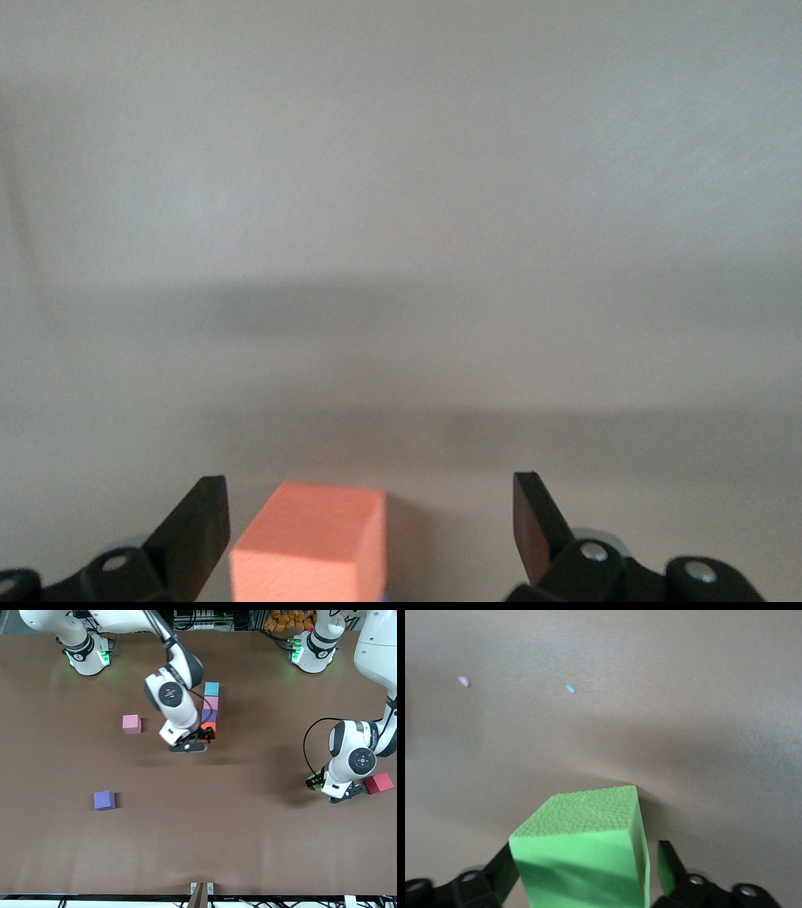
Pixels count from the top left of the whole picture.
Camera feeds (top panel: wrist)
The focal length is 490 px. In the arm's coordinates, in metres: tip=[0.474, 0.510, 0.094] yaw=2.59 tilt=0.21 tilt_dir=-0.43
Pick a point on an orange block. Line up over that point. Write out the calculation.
Orange block: at (308, 545)
Where the gripper would land: (418, 390)
Offset right in the image ≈ -0.043 m
Offset up in the image ≈ -0.060 m
Image right, in the arm's axes = (cos(yaw), sin(yaw)) = (cos(2.59), sin(2.59)) = (-0.852, 0.524)
Image up, in the arm's axes = (-sin(yaw), cos(yaw)) = (-0.524, -0.852)
Move = offset right × image right + offset up × image up = -0.043 × (-0.852, 0.524) + (-0.060) × (-0.524, -0.852) = (0.068, 0.029) m
Goal = tip + move = (0.474, 0.510) + (0.068, 0.029) = (0.542, 0.539) m
Length of the move = √(0.068² + 0.029²) = 0.074 m
Lined up to begin with (within 0.02 m)? 0.074 ≥ 0.02, so no
